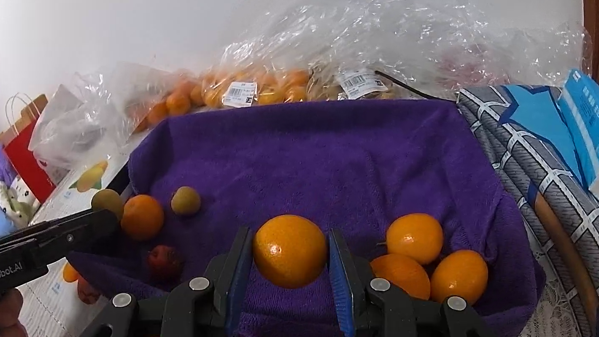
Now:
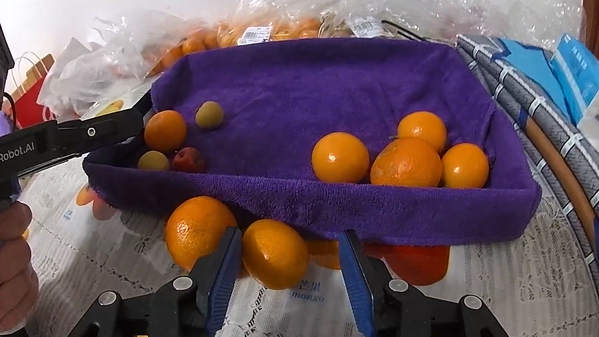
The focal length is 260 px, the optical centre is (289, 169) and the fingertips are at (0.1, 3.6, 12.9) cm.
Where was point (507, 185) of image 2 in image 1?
[507, 300]
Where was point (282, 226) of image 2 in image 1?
out of view
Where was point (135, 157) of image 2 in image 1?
[112, 247]
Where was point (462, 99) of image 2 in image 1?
[463, 178]
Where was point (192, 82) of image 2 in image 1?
[173, 150]
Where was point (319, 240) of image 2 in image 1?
out of view
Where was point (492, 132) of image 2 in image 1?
[496, 225]
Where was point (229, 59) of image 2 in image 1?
[209, 126]
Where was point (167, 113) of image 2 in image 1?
[143, 198]
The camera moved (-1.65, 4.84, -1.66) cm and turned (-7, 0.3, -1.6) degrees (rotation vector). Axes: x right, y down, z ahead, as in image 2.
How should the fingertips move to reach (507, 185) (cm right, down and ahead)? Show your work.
In image 1: (507, 300)
Lens distortion: too large to triangulate
Estimated depth ~ 11.5 cm
Right of the camera ~ 13.0 cm
Down from the camera ~ 1.0 cm
From the fingertips = (right, down, depth) - fingertips = (13.0, 1.0, 11.5) - (0.1, 3.6, 12.9) = (12.9, -2.6, -1.4) cm
Between the fingers? no
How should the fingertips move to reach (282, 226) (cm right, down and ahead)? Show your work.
In image 1: out of view, so can't triangulate
Estimated depth ~ 12.3 cm
Right of the camera = (x - centre x) * depth / focal length = (282 - 289) * 12.3 / 260 = -0.3 cm
Down from the camera = (y - centre y) * depth / focal length = (226 - 169) * 12.3 / 260 = 2.7 cm
From the fingertips = (right, down, depth) - fingertips = (-0.3, 2.7, 12.3) - (0.1, 3.6, 12.9) = (-0.4, -0.9, -0.6) cm
Between the fingers? maybe
